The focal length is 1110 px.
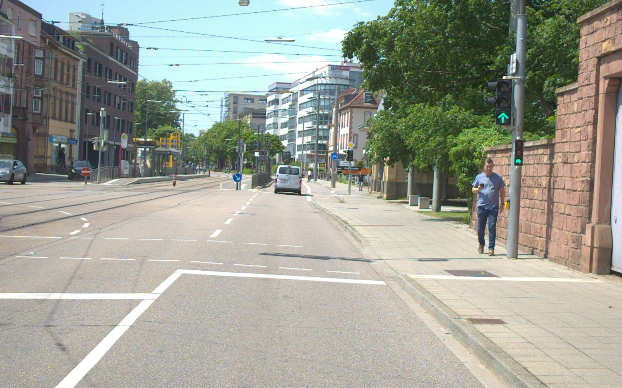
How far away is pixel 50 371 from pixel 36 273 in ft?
22.0

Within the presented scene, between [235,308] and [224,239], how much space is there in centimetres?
1008

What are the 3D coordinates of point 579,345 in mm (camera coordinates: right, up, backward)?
(2189, -1248, -8967)

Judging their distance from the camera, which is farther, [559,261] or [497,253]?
[497,253]

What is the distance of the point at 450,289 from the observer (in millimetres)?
13454

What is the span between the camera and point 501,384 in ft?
25.8

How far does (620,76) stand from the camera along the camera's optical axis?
52.9 feet

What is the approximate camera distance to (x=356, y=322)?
10.8 metres

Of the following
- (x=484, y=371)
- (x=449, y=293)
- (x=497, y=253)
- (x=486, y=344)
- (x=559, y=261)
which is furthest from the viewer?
(x=497, y=253)

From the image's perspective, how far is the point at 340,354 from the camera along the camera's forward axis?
356 inches

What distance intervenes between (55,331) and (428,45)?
2208 cm

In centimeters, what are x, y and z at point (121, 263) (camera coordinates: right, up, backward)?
(-268, -105, -1590)

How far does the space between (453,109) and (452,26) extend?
15.1 meters

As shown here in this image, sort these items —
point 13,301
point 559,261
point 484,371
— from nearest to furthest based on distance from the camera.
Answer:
point 484,371, point 13,301, point 559,261

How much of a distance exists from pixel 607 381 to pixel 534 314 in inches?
136

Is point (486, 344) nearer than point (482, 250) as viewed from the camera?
Yes

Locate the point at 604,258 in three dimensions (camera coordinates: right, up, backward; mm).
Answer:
(4333, -1003, -16246)

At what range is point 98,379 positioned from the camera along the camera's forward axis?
7622 millimetres

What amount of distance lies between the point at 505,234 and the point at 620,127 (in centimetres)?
460

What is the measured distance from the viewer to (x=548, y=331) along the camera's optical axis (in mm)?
9702

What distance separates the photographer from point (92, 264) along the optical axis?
51.3 ft

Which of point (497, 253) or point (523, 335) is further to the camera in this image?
point (497, 253)

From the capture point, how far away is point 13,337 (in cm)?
931
